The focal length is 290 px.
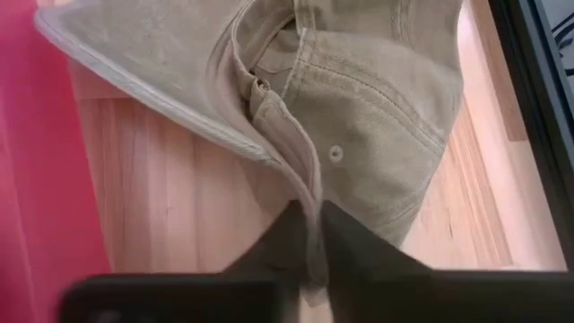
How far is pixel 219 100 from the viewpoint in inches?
4.88

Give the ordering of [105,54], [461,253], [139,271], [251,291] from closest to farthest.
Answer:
[251,291]
[105,54]
[139,271]
[461,253]

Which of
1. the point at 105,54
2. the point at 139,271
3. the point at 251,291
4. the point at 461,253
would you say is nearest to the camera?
the point at 251,291

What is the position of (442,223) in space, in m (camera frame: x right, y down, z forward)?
(0.097, 0.037, 0.176)

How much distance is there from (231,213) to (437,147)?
11.2 cm

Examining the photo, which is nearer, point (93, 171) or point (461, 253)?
point (93, 171)

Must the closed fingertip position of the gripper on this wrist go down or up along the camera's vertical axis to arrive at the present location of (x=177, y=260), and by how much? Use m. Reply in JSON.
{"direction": "down", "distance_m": 0.031}

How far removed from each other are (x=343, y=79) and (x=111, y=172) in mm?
126

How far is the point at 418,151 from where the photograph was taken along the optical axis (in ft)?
0.465

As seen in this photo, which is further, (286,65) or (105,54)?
(286,65)

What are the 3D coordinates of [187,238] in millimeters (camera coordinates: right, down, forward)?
(-50, 38, 150)

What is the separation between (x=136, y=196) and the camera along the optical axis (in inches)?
5.88

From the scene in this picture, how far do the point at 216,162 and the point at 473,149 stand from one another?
166mm

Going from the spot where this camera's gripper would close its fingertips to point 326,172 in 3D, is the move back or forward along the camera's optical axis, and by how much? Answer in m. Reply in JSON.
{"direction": "forward", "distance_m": 0.031}

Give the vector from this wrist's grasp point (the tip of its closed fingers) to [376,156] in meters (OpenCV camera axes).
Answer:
(0.032, -0.022, 0.026)

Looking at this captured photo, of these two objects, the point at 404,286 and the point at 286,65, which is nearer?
the point at 404,286

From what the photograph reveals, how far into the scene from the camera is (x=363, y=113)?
0.445 ft

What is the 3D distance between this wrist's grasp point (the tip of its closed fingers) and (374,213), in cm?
4.3

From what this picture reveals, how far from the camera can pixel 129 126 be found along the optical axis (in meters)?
0.156

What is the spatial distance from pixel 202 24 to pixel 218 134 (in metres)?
0.080

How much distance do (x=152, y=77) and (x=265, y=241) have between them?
0.089 metres

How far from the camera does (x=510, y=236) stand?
0.182 metres

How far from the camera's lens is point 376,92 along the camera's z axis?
0.137 m

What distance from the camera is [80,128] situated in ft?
0.480

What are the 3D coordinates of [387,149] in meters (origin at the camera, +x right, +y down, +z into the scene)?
(0.048, -0.007, 0.136)

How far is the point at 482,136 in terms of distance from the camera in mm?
194

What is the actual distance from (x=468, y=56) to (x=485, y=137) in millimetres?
61
